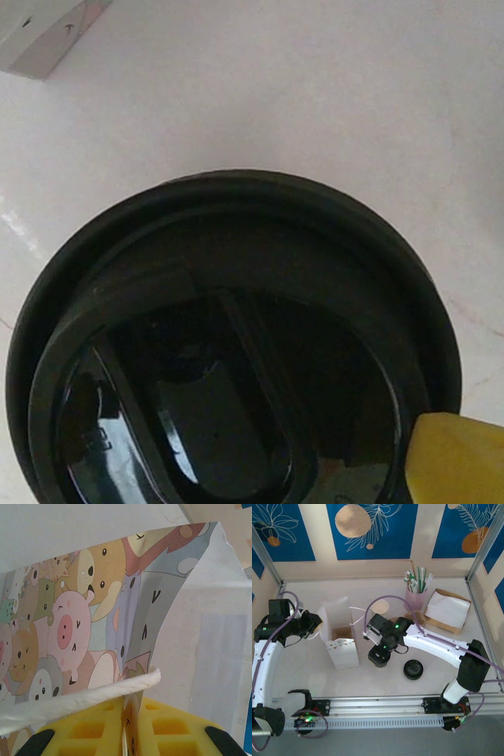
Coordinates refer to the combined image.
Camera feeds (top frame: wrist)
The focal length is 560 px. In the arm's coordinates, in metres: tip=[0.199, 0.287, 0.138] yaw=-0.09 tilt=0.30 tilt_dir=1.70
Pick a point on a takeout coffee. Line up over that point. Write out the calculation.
Takeout coffee: pixel (237, 365)
Going straight down, the gripper lands at: (185, 435)
Offset right in the picture ≈ 0.008 m
Offset up in the picture ≈ 0.014 m
Picture right, in the arm's axes = (cos(yaw), sin(yaw)) = (cos(-0.09), sin(-0.09)) = (0.996, -0.090)
Picture up, in the arm's axes = (-sin(yaw), cos(yaw)) = (0.090, 0.996)
Move = offset right * picture right + offset up * picture up = 0.008 * (0.996, -0.090) + 0.014 * (0.090, 0.996) = (0.009, 0.013) m
Goal = tip + move = (0.199, 0.287) + (0.009, 0.013) = (0.208, 0.300) m
Distance to move = sqrt(0.009^2 + 0.013^2) = 0.016 m
Lined up to begin with (within 0.02 m)? 0.016 < 0.02, so yes
